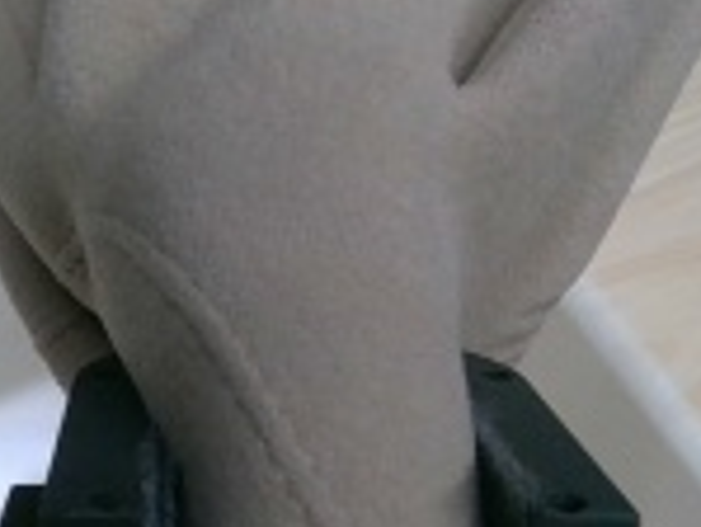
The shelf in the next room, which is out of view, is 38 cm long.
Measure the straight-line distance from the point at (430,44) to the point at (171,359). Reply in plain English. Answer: Estimated: 0.037 meters.
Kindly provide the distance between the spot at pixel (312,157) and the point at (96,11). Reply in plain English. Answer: The distance is about 0.023 meters.
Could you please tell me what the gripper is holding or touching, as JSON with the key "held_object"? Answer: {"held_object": "greyish-beige fabric item with a seam"}
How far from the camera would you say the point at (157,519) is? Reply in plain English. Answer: Its depth is about 0.080 meters.
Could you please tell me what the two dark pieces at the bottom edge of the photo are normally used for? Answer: They are normally used for gripping and holding things.
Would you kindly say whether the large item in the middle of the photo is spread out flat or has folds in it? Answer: It has folds in it rather than being spread out flat.
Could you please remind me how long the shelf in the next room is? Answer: The shelf in the next room is 38 cm long.
